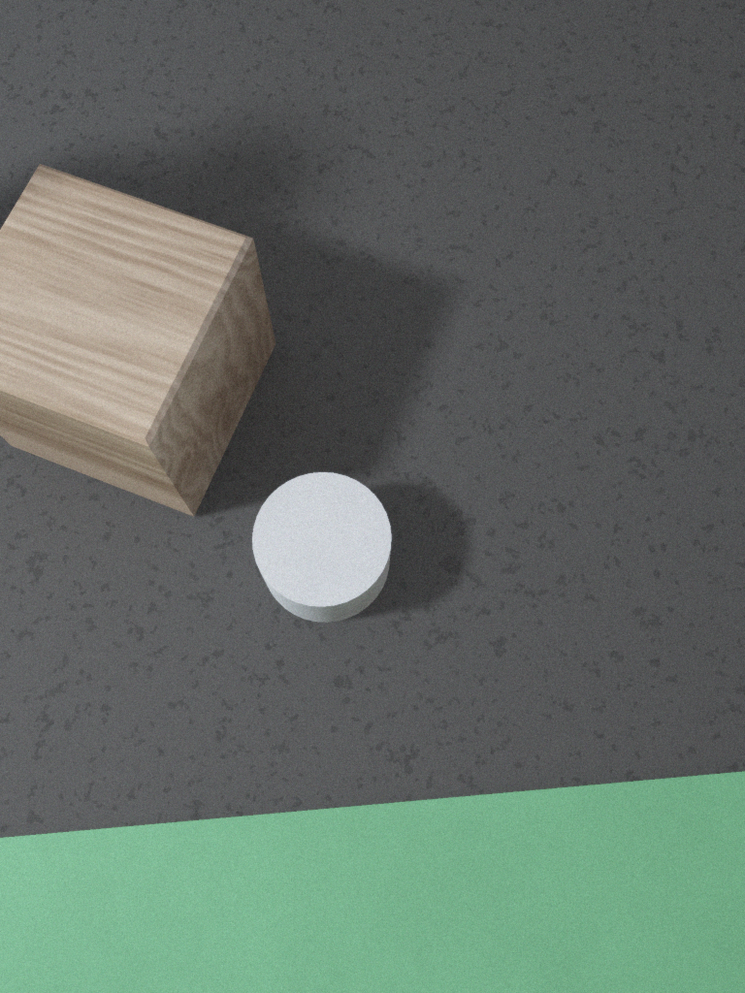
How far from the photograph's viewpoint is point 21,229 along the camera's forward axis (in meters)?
0.230

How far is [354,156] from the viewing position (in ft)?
1.011

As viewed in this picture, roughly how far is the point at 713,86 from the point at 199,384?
21.5 centimetres

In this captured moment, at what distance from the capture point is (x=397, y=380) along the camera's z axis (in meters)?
0.283

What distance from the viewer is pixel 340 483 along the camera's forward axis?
0.248 meters

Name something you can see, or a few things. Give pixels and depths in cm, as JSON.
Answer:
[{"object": "block", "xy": [126, 336], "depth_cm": 22.1}]

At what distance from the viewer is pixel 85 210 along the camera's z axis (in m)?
0.232

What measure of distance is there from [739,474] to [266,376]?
0.146 m

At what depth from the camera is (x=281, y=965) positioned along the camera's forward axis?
0.232 meters

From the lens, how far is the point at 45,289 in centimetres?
22.5

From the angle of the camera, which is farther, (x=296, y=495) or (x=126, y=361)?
(x=296, y=495)

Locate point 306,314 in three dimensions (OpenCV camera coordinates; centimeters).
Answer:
(-2.1, -5.7, 29.0)

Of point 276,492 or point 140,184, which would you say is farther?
point 140,184

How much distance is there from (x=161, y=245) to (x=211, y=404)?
4.3 centimetres

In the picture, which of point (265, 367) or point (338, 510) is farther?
point (265, 367)

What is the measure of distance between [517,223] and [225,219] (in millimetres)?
95

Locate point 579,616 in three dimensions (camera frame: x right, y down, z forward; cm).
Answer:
(5.9, 3.4, 26.1)

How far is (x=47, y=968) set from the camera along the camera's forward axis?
0.761 feet
